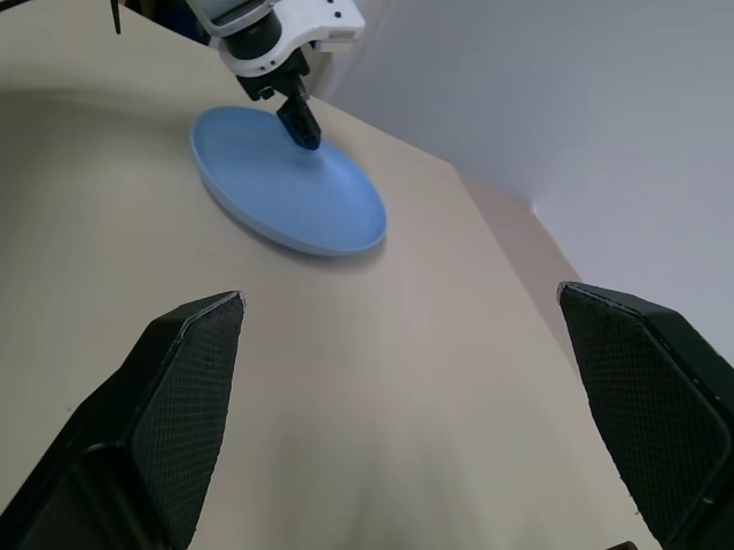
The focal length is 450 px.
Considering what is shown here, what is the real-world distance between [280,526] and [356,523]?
0.144 feet

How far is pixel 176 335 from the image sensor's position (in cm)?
7.1

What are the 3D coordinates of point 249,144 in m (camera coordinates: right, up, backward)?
(-0.104, 0.121, -0.420)

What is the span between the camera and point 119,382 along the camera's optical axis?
63mm

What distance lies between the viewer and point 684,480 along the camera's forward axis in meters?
0.064

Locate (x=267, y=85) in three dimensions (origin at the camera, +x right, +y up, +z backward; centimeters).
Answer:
(-7.7, 15.8, -37.5)

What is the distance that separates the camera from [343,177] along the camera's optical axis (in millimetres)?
487

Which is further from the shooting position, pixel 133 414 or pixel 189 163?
pixel 189 163

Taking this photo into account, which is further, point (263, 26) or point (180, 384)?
point (263, 26)

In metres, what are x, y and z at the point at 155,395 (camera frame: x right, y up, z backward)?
(-0.028, -0.017, -0.062)

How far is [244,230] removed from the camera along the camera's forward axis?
1.166 feet

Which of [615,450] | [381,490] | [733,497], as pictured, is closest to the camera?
[733,497]

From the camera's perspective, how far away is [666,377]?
6.6 cm

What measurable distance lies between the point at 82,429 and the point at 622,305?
0.085 meters

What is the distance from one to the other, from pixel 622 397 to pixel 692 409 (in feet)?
0.056

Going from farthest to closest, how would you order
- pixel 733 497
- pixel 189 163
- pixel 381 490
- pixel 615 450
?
pixel 189 163
pixel 381 490
pixel 615 450
pixel 733 497

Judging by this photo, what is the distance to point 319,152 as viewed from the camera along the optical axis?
1.603 feet

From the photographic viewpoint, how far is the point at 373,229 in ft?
1.442

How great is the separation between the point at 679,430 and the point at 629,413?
0.012 metres

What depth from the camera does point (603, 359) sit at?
8.4 centimetres

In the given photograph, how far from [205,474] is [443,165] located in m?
0.715

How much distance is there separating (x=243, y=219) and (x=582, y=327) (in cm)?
28.2

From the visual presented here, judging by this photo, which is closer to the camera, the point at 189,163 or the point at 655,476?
the point at 655,476
